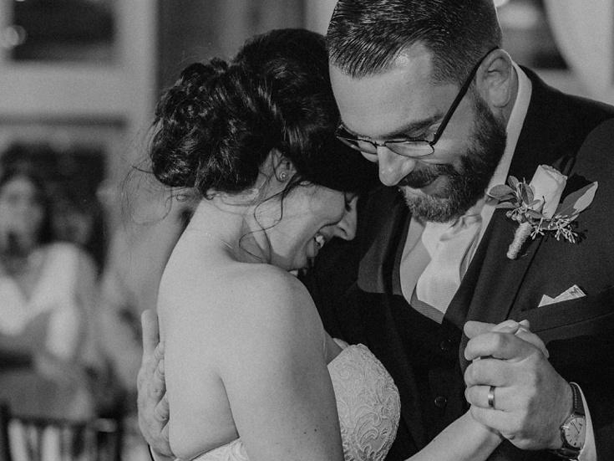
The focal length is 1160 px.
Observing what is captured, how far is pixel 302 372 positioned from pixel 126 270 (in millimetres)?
3443

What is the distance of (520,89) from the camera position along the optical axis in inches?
76.8

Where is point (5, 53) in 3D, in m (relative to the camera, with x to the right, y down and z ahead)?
(-1.62, -0.95, 6.37)

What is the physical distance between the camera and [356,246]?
2.15 metres

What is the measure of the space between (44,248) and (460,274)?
3.04m

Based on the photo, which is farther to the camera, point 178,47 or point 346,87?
point 178,47

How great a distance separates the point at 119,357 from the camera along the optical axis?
15.5 feet

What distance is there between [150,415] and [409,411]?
0.44 m

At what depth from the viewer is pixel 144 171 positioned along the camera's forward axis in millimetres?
2026

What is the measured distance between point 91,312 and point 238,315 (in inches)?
123

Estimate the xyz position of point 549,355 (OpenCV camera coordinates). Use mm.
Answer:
(367, 190, 1741)

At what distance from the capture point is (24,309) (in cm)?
467

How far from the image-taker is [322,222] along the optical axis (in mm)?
1934

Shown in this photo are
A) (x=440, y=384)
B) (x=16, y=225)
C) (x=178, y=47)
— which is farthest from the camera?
(x=178, y=47)

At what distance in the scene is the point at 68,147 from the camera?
20.6ft

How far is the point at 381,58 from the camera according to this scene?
177cm

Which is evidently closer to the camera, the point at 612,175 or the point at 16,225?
the point at 612,175

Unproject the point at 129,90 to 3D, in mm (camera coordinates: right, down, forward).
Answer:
(-952, -747, 6307)

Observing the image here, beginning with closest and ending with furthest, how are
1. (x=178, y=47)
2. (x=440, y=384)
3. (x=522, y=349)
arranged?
(x=522, y=349) → (x=440, y=384) → (x=178, y=47)

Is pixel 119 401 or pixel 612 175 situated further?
pixel 119 401

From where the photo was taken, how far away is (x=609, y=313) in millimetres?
1755

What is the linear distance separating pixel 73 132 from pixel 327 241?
438cm

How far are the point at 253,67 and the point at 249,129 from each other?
0.39ft
